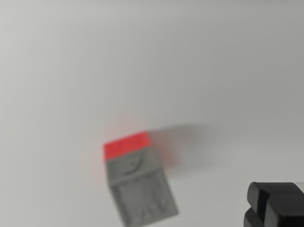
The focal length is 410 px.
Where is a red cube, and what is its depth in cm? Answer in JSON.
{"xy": [128, 148], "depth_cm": 45.6}
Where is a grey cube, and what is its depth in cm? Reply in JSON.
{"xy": [144, 195], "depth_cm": 38.8}
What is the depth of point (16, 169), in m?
0.493
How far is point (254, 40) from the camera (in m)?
0.461
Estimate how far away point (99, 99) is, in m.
0.475
